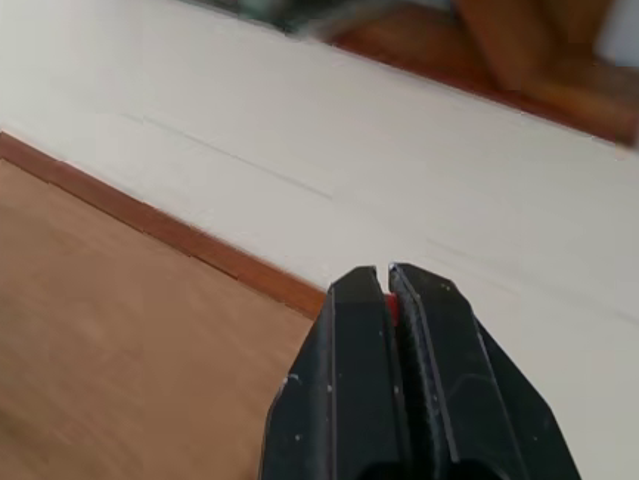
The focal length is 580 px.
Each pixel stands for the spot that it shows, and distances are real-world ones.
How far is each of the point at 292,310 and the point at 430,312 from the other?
19.4 cm

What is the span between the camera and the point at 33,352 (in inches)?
9.22

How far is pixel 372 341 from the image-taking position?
0.071 metres

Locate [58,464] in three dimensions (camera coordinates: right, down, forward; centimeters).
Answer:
(-9.0, 7.8, 20.1)

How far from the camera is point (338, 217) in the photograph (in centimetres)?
33.4

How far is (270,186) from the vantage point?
35.0 cm

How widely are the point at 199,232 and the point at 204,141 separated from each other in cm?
10.5

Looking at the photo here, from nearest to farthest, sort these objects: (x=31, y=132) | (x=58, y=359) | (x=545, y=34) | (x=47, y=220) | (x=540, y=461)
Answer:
(x=540, y=461)
(x=58, y=359)
(x=47, y=220)
(x=31, y=132)
(x=545, y=34)

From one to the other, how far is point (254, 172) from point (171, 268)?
0.103 m

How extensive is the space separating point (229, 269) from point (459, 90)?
11.46 inches

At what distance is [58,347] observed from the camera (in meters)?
0.237

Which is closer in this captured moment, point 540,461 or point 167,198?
point 540,461

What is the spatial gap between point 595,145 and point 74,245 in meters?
0.367

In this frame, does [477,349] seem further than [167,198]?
No

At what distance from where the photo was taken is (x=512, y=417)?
64 mm

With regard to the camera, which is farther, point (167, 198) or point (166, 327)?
point (167, 198)

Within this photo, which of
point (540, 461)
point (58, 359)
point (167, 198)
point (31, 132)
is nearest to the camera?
point (540, 461)

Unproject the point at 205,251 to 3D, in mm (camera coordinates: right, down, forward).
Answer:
(-56, 6, 288)

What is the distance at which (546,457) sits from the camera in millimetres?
60

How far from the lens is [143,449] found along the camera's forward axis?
0.209m

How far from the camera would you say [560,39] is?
555 millimetres

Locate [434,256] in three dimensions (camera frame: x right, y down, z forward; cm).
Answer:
(6.3, 0.9, 31.7)

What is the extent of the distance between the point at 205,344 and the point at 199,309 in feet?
0.068
